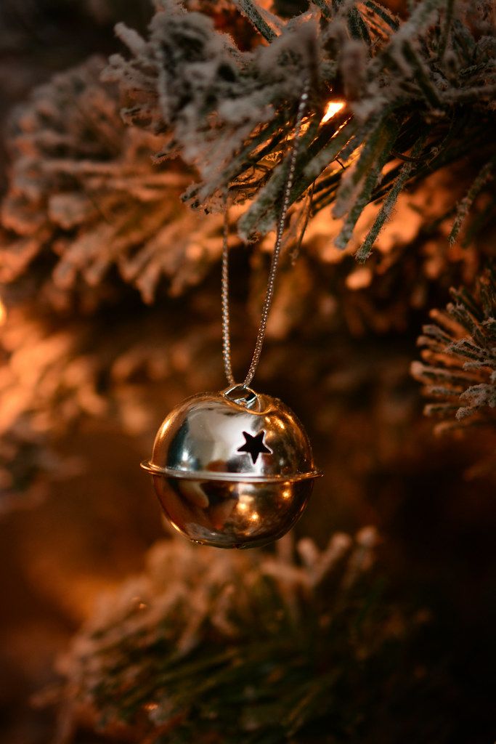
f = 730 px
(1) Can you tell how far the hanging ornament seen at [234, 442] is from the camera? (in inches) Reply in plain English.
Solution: Depth: 6.7 inches.
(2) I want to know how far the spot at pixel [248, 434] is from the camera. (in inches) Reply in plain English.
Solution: Looks like 6.7 inches.
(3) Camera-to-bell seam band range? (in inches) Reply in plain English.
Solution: Around 6.6 inches.
